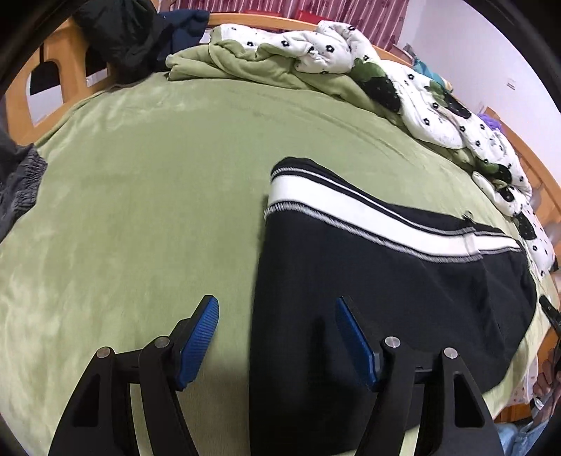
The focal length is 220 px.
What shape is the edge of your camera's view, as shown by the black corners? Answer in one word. Round
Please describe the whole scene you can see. You are looking over a bed with a plain green sheet, where a dark garment with a white stripe is spread out in front of your gripper. A white, patterned cover is bunched up along the far and right sides, and more dark clothes hang or lie at the left. Curtains and a pale wall are visible in the background.
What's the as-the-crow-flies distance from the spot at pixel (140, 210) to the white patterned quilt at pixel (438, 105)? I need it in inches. about 34.1 in
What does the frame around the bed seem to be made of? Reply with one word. Wood
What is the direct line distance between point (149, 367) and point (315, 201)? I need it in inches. about 6.4 in
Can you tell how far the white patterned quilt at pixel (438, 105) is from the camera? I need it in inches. about 18.3 in
